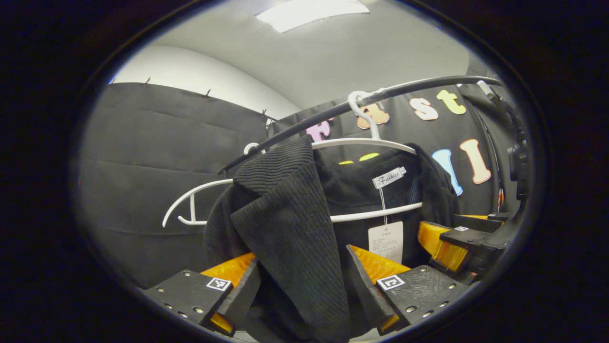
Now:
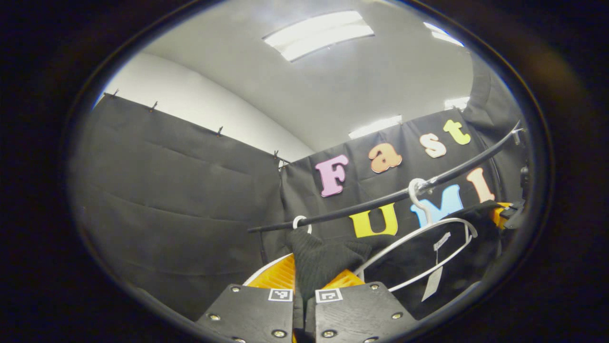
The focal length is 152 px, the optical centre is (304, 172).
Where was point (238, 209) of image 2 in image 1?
[221, 163]
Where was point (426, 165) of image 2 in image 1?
[415, 126]
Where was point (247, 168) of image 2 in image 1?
[232, 125]
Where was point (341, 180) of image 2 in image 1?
[325, 134]
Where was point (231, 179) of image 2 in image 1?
[216, 135]
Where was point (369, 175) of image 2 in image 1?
[354, 131]
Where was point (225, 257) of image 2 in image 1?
[206, 210]
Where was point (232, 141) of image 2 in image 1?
[220, 101]
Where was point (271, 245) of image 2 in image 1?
hidden
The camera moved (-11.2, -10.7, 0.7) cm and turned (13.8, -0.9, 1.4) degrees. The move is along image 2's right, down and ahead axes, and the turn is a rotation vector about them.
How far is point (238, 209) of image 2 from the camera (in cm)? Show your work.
Match in image 1: (221, 163)
Lens distortion: too large to triangulate
Estimated depth ≈ 90.3 cm
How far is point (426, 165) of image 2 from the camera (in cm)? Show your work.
Match in image 1: (415, 126)
Lens distortion: too large to triangulate
Estimated depth ≈ 77.0 cm
